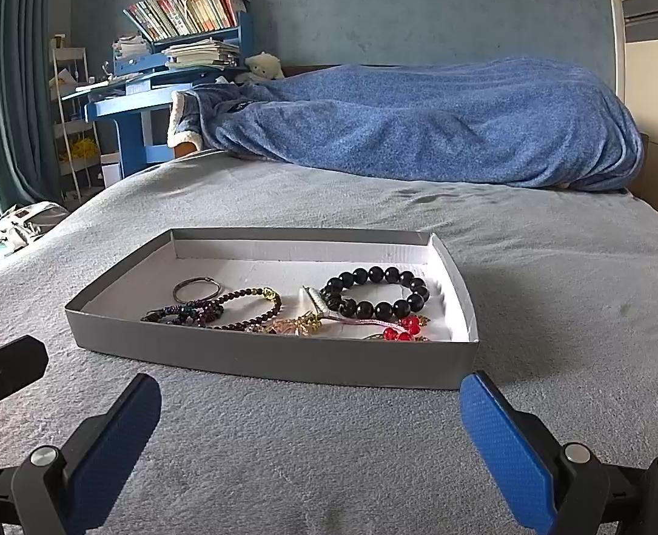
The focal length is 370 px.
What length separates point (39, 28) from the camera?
122.5 cm

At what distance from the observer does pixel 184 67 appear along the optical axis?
3.788ft

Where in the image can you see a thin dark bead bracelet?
(251, 311)

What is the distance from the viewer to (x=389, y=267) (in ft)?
1.10

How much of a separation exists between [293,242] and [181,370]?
0.622 feet

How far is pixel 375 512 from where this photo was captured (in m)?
0.14

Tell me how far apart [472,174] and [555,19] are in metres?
1.32

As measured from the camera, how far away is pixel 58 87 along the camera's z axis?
148.5cm

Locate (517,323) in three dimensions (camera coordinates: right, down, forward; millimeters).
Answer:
(158, 45, 281)

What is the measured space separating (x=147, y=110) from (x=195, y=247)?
1.42 metres

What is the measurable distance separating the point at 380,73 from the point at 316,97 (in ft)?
0.75

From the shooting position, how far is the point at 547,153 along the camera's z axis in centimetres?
77.5

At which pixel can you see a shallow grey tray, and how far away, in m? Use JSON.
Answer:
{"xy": [251, 356], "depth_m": 0.216}

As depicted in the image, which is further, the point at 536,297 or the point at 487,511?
the point at 536,297

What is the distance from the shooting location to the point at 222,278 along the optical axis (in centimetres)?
35.5

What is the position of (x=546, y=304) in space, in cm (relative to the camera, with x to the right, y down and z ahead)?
(20.4, 3.4, 30.5)

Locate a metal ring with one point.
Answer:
(196,290)

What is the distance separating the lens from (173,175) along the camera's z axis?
746 mm

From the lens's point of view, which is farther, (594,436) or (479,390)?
(594,436)

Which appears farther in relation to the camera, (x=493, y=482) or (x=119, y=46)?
(x=119, y=46)

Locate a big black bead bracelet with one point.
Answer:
(375,293)
